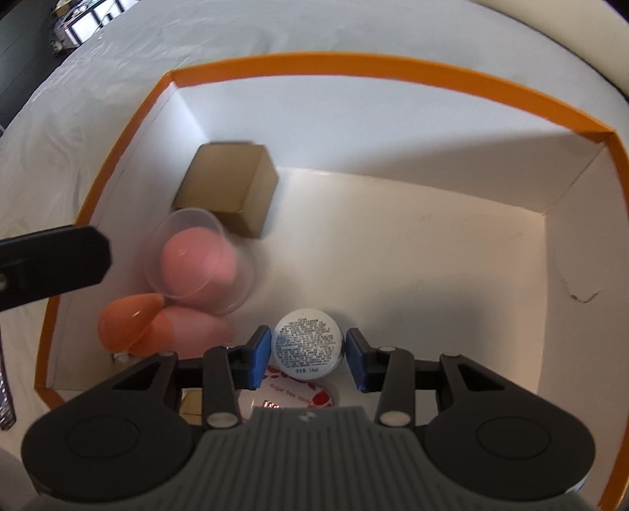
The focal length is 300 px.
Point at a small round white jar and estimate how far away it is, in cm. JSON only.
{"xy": [308, 343], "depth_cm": 15.1}
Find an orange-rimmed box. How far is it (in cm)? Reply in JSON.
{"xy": [393, 71], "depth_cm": 12.7}
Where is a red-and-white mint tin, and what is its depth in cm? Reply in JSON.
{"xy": [299, 395], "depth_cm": 17.3}
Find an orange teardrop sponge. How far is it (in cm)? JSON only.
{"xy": [128, 324], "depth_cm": 11.4}
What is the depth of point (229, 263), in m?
0.18
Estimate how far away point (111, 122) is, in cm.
33.3
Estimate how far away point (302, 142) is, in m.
0.20
